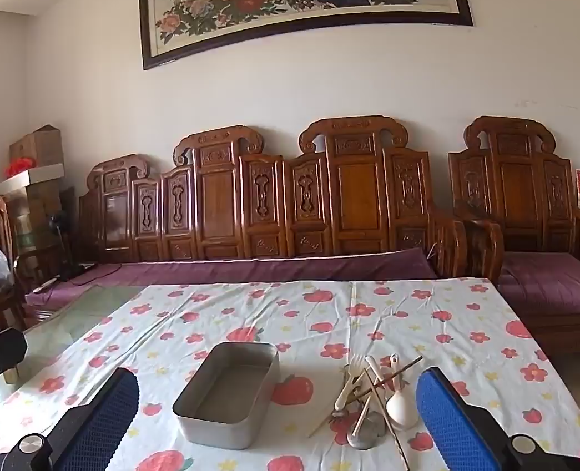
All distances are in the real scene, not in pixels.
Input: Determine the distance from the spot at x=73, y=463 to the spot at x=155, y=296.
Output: Around 103 centimetres.
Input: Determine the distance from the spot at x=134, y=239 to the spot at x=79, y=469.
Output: Around 203 centimetres.
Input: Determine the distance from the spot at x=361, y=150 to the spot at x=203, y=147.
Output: Around 82 centimetres.
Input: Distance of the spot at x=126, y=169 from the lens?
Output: Around 189 centimetres.
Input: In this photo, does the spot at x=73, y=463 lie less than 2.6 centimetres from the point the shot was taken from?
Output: No.
